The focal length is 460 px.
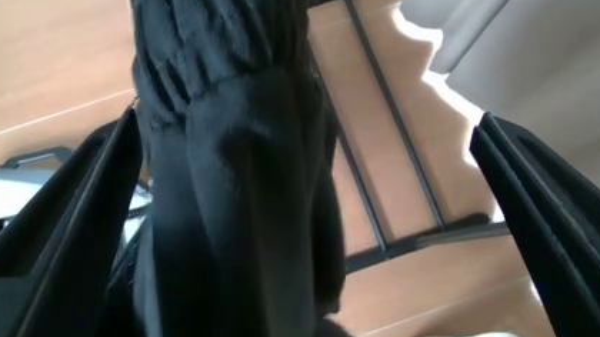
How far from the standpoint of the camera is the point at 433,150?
1302mm

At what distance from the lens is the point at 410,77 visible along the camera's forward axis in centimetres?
134.1

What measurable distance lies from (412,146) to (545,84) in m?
0.41

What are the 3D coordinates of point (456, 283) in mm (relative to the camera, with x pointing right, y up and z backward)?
(403, -300, -1238)

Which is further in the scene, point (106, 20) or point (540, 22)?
point (106, 20)

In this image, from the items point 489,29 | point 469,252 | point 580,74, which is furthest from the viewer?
point 469,252

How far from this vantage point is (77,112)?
1276 mm

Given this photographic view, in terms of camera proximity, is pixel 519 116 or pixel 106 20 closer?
pixel 519 116

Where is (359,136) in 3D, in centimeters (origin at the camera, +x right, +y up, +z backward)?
(16.0, 9.0, -129.9)

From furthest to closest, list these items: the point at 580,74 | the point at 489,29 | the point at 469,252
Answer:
the point at 469,252 → the point at 489,29 → the point at 580,74

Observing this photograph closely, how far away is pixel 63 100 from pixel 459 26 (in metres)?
1.08

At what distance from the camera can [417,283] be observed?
1.23 m

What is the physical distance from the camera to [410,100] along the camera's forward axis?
1329 millimetres

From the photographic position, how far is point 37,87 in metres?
1.28

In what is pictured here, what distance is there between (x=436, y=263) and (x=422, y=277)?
0.177 ft

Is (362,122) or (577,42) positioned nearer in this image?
(577,42)

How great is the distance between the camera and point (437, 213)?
1.26m

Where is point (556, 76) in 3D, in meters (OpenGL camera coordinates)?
(0.489, 0.177, -0.904)

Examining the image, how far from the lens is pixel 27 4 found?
1.33 meters

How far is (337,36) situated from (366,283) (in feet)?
2.31

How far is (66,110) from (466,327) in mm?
1236

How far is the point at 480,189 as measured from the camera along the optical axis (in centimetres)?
128.0

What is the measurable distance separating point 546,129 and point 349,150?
487 millimetres
